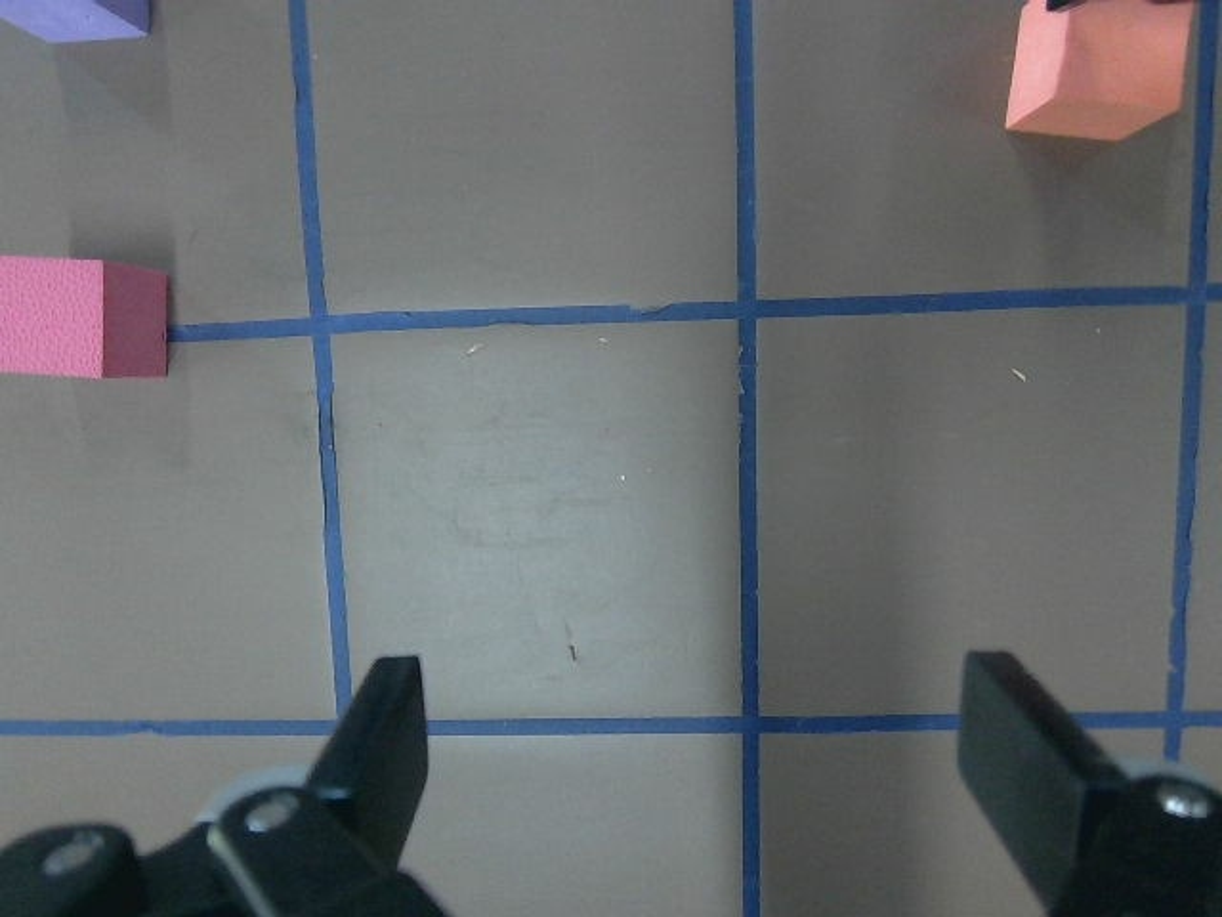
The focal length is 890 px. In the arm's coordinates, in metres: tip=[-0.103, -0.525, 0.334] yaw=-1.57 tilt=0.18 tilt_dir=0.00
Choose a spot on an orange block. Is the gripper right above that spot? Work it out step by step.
Orange block: pixel (1096, 65)
Spot straight below the gripper: (663, 510)
Offset right in the image ≈ 0.203 m
Offset up in the image ≈ 0.209 m
Image right, in the arm's axes = (cos(yaw), sin(yaw)) = (cos(-1.57), sin(-1.57)) = (0.001, -1.000)
Image up, in the arm's axes = (-sin(yaw), cos(yaw)) = (1.000, 0.001)
Move = offset right × image right + offset up × image up = 0.203 × (0.001, -1.000) + 0.209 × (1.000, 0.001) = (0.209, -0.203) m
New position = tip + move = (-0.103, -0.525) + (0.209, -0.203) = (0.106, -0.728) m
Distance to move = √(0.209² + (-0.203)²) = 0.291 m
Lined up (within 0.02 m)? 0.291 ≥ 0.02, so no
